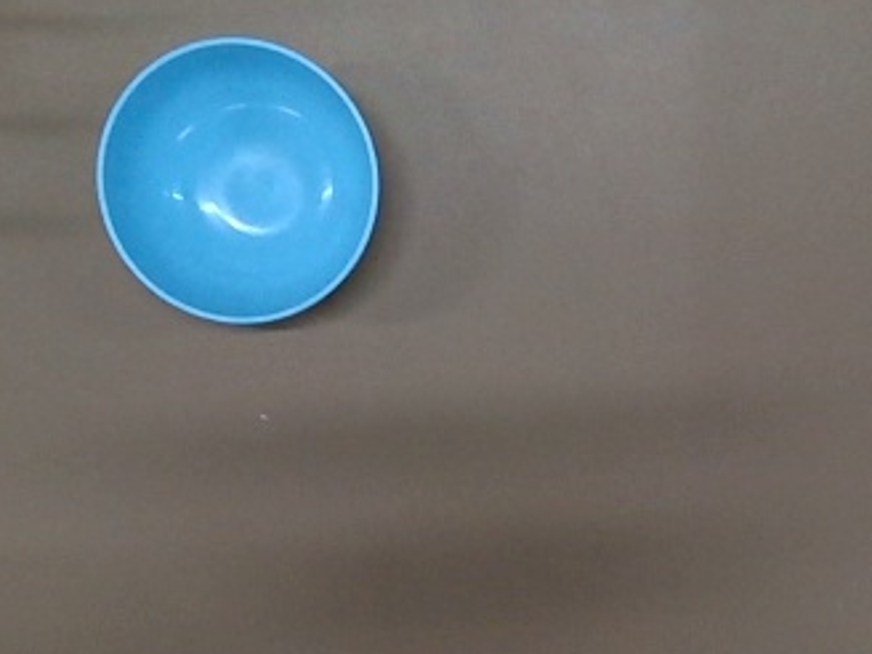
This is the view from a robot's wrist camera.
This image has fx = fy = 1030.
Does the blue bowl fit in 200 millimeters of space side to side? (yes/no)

yes

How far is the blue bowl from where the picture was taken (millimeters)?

533 millimeters.

